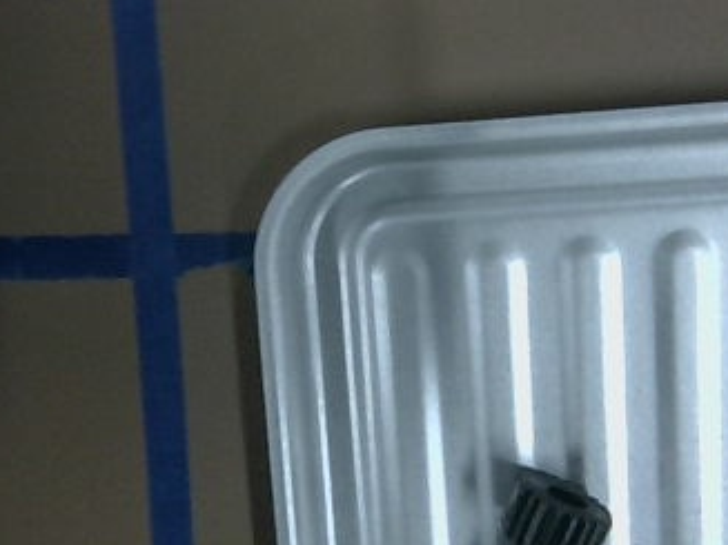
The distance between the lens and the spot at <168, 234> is 23.0 cm.
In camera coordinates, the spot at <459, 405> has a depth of 22.6 cm.
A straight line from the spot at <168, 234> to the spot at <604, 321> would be 9.7 cm long.
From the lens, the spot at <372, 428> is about 22.9 cm away.
